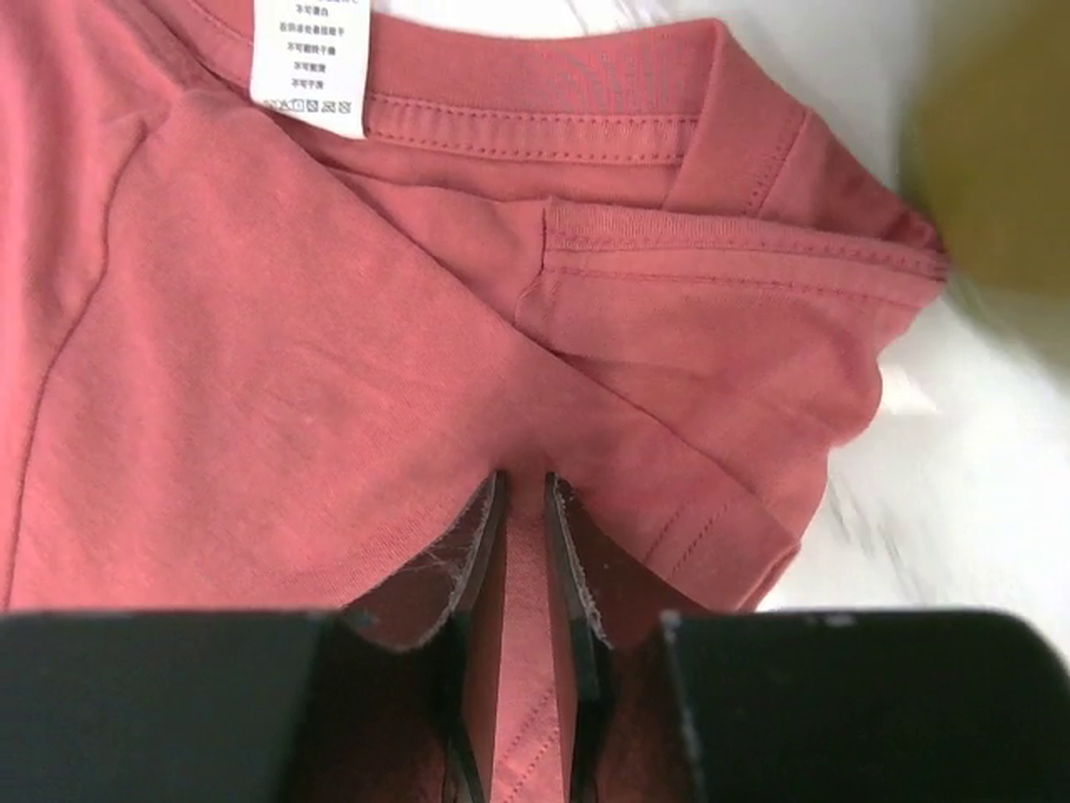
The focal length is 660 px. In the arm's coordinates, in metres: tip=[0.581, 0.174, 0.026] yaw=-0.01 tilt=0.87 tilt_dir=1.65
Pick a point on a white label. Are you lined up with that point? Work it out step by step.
White label: at (310, 42)
Spot straight below the gripper: (524, 493)
Error right in the picture: about -0.050 m
Error up in the picture: about 0.107 m
Picture right, in the arm's axes = (cos(yaw), sin(yaw)) = (cos(-0.01), sin(-0.01)) = (1.000, -0.010)
Picture up, in the arm's axes = (-sin(yaw), cos(yaw)) = (0.010, 1.000)
Move = error right * picture right + error up * picture up = -0.050 * (1.000, -0.010) + 0.107 * (0.010, 1.000) = (-0.049, 0.107) m
Target = tip + move = (0.581, 0.174) + (-0.049, 0.107) = (0.532, 0.281) m
Length of the move = sqrt((-0.049)^2 + 0.107^2) = 0.118 m
Lined up (within 0.02 m)? 0.118 >= 0.02, so no
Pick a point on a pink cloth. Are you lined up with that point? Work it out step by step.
Pink cloth: at (596, 260)
Spot straight below the gripper: (524, 493)
Error right in the picture: about 0.016 m
Error up in the picture: about 0.052 m
Picture right, in the arm's axes = (cos(yaw), sin(yaw)) = (cos(-0.01), sin(-0.01)) = (1.000, -0.010)
Picture up, in the arm's axes = (-sin(yaw), cos(yaw)) = (0.010, 1.000)
Move = error right * picture right + error up * picture up = 0.016 * (1.000, -0.010) + 0.052 * (0.010, 1.000) = (0.017, 0.052) m
Target = tip + move = (0.581, 0.174) + (0.017, 0.052) = (0.598, 0.226) m
Length of the move = sqrt(0.017^2 + 0.052^2) = 0.055 m
Lined up (within 0.02 m)? 0.055 >= 0.02, so no
